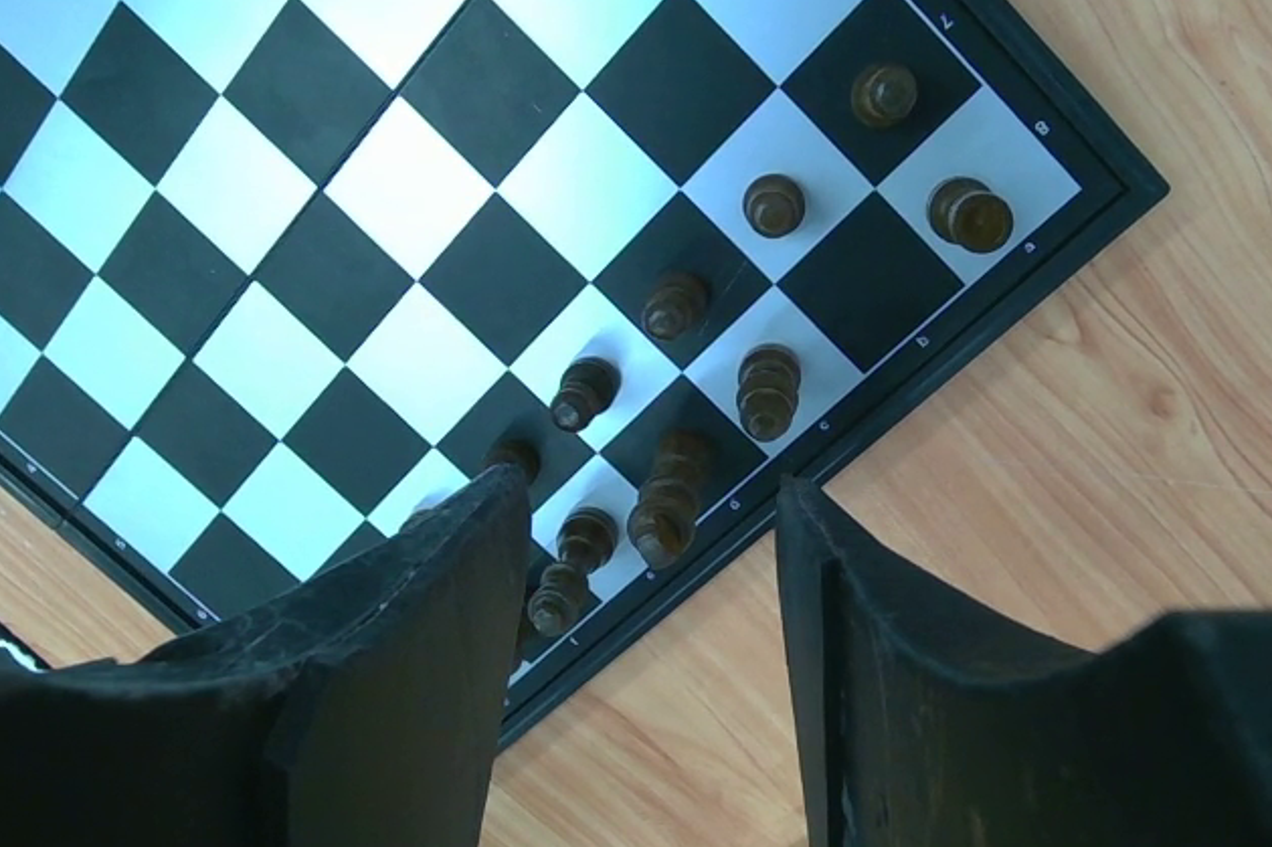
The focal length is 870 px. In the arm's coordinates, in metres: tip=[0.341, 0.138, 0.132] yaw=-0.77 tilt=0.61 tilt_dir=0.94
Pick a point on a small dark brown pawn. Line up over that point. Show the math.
Small dark brown pawn: pixel (771, 197)
Where the gripper would land: (699, 356)
Offset right in the picture ~ 0.020 m
Offset up in the picture ~ 0.044 m
Picture right, in the arm's axes = (cos(yaw), sin(yaw)) = (cos(-0.77), sin(-0.77)) = (0.718, -0.696)
Picture up, in the arm's axes = (-sin(yaw), cos(yaw)) = (0.696, 0.718)
Move = offset right * picture right + offset up * picture up = 0.020 * (0.718, -0.696) + 0.044 * (0.696, 0.718) = (0.045, 0.018) m
Target = tip + move = (0.341, 0.138) + (0.045, 0.018) = (0.386, 0.156) m
Length of the move = sqrt(0.045**2 + 0.018**2) = 0.048 m
Lined up already (within 0.02 m)? 0.048 >= 0.02, so no
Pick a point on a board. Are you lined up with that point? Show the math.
Board: pixel (336, 146)
Where the gripper would land: (699, 356)
Offset right in the picture ~ -0.099 m
Offset up in the picture ~ 0.057 m
Picture right, in the arm's axes = (cos(yaw), sin(yaw)) = (cos(-0.77), sin(-0.77)) = (0.718, -0.696)
Picture up, in the arm's axes = (-sin(yaw), cos(yaw)) = (0.696, 0.718)
Move = offset right * picture right + offset up * picture up = -0.099 * (0.718, -0.696) + 0.057 * (0.696, 0.718) = (-0.031, 0.110) m
Target = tip + move = (0.341, 0.138) + (-0.031, 0.110) = (0.310, 0.248) m
Length of the move = sqrt((-0.031)**2 + 0.110**2) = 0.114 m
Lined up (within 0.02 m)? 0.114 >= 0.02, so no
